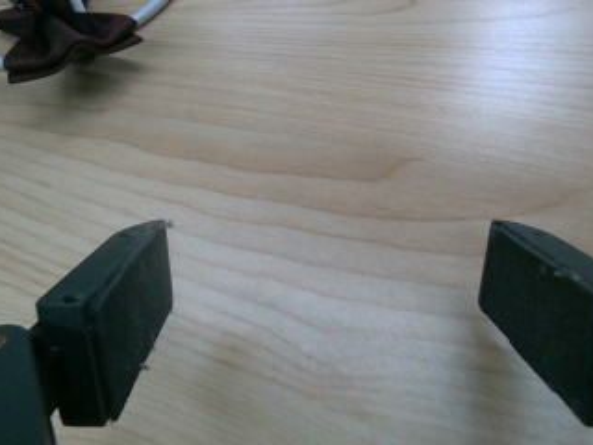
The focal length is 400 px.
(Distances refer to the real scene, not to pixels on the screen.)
Query: Please give distance of pixel (317,43) from pixel (128,277). Answer in a sentence.
Result: In the real scene, pixel (317,43) and pixel (128,277) are separated by 14.7 centimetres, point to point.
Query: Let me know the depth of pixel (345,277). Answer in a sentence.
Result: The z-distance from the camera to pixel (345,277) is 12.1 centimetres.
Query: distance camera pixel (128,277)
Answer in a sentence.
Result: In camera coordinates, pixel (128,277) has a depth of 7.6 centimetres.
Query: Could you estimate how far pixel (206,191) is from the camera? Answer in a sentence.
Result: In camera coordinates, pixel (206,191) has a depth of 14.6 centimetres.
Query: How far away does pixel (317,43) sit from the point where this was shot? Answer in a sentence.
Result: Pixel (317,43) sits 18.3 centimetres from the camera.
